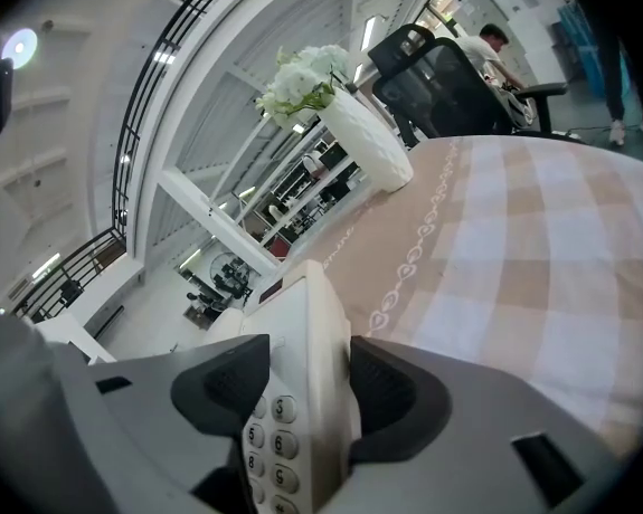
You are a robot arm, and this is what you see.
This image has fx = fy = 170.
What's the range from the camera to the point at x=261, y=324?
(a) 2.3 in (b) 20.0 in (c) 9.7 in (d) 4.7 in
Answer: d
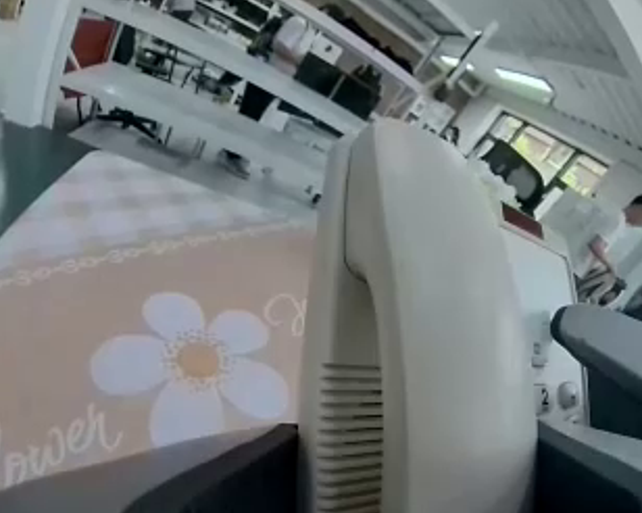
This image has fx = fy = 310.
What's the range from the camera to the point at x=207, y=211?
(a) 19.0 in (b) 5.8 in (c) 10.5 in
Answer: a
